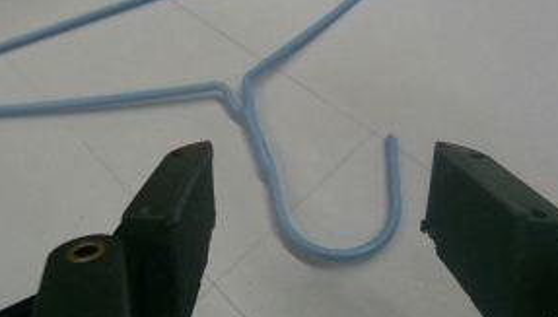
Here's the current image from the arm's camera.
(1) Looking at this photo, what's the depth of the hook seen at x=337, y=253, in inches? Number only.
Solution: 6.1
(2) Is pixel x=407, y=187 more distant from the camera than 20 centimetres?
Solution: nope
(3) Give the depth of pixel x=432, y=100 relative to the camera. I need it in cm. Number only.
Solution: 19.2
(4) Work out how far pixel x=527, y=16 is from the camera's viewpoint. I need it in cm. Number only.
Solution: 21.5
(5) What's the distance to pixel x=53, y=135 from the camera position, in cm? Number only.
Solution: 20.4
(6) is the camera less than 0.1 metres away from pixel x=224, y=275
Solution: nope
